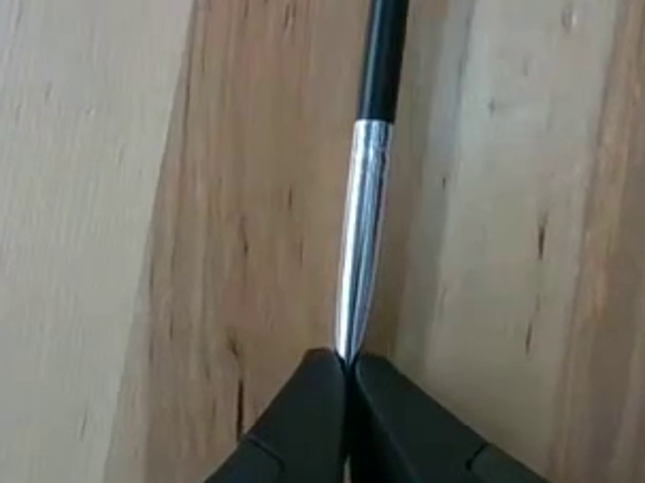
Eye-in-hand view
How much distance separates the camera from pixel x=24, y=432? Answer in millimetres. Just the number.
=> 102
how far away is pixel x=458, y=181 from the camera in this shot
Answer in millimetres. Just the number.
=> 99
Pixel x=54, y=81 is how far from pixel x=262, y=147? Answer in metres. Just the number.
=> 0.035
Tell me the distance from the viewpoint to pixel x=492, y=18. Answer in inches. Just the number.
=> 4.0
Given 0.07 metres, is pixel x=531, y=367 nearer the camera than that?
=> No
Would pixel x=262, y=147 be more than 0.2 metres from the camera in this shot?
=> No
